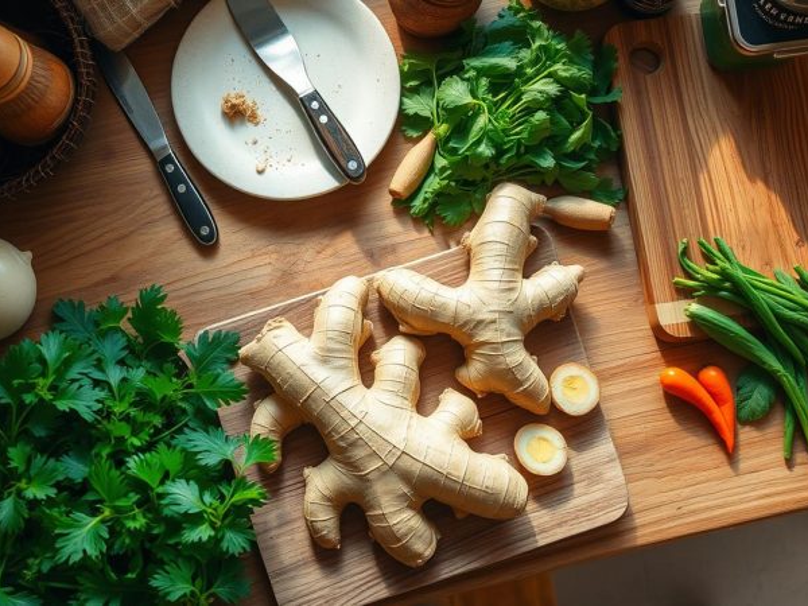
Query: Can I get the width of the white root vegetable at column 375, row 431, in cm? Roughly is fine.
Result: 16
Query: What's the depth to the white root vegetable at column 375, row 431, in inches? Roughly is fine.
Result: 37
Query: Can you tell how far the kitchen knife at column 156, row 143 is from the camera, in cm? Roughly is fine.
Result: 102
